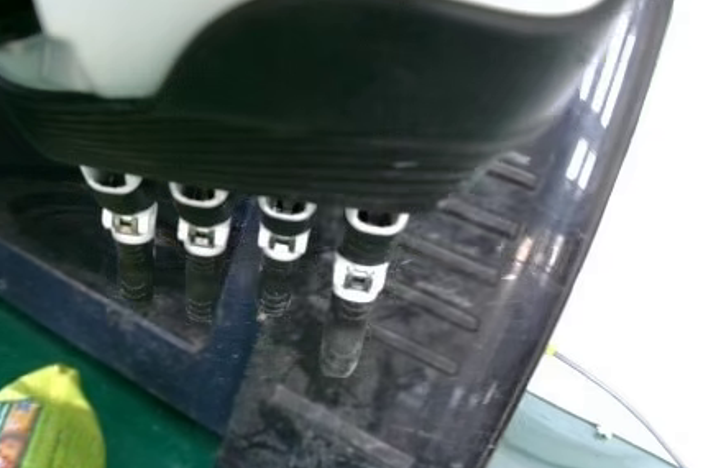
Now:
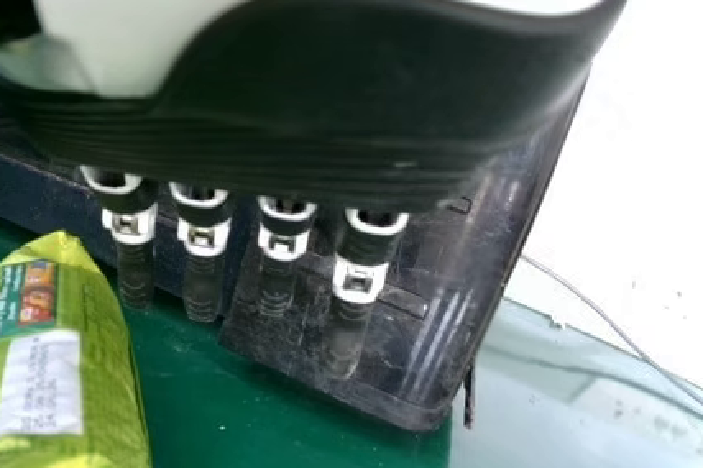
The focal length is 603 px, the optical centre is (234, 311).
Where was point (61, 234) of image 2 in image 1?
[57, 368]
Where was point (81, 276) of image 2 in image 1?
[62, 418]
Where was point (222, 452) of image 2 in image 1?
out of view
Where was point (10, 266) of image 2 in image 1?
out of view
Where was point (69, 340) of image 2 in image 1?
out of view
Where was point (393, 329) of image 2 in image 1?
out of view
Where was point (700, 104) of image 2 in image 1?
out of view
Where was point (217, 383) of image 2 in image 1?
out of view
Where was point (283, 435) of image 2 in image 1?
out of view
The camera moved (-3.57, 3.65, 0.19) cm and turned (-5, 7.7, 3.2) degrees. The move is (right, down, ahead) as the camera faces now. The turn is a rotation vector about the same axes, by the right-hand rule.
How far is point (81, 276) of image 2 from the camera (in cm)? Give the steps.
Match in image 1: (62, 418)
Lens distortion: small
Without the rotation = (62, 418) rotated by (5, -7.7, -3.2) degrees = (-22, 380)
Shift in y = 380 - 276 = 104 px
Pixels from centre = 380 - 311 = 69 px
Depth = (focal length · move down - pixels from centre · move ahead) / shift = (603 · 3.65 - 69 · 0.19) / 104 = (2200.95 - 13.11) / 104 = 2187.84 / 104 = 21.0 cm
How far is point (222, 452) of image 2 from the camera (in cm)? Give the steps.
Match in image 1: out of view, so can't triangulate
Depth ≈ 21.5 cm
